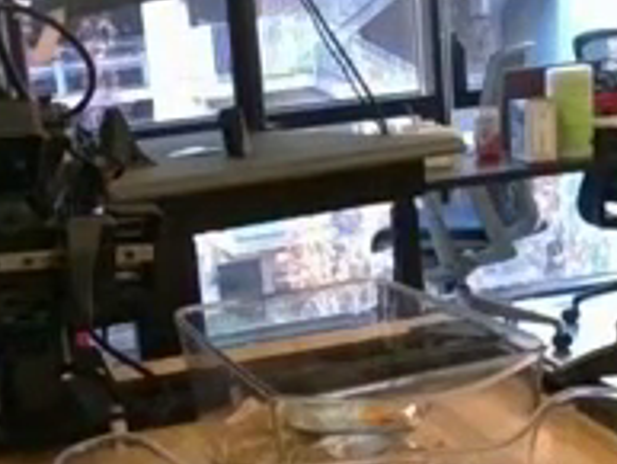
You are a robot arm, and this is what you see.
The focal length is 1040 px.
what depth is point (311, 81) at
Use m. About 3.644 metres from the camera.
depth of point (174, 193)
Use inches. Around 42.1 inches.
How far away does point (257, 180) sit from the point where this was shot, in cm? 111.5 centimetres or so.
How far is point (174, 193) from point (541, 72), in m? Around 1.883 metres.
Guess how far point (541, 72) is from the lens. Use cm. Its depth is about 276.7 centimetres.
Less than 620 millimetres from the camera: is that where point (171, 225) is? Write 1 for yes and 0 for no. 0
